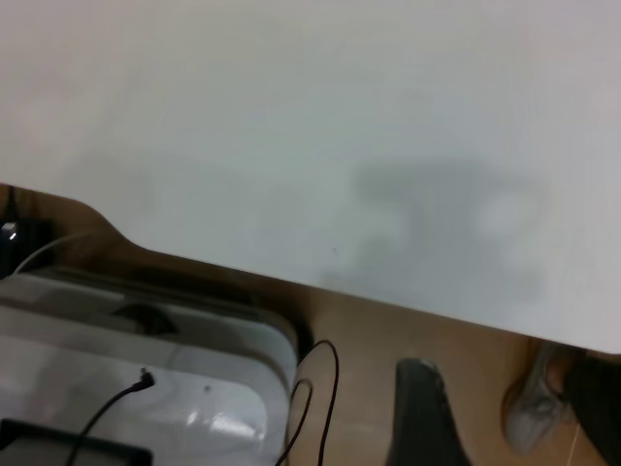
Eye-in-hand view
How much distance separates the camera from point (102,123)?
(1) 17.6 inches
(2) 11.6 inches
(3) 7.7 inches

1

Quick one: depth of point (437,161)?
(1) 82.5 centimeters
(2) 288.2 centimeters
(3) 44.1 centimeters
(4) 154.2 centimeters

3

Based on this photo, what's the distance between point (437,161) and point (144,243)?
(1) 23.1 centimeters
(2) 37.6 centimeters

1

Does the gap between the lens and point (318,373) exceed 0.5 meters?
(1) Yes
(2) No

1

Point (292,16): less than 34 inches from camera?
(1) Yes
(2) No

1

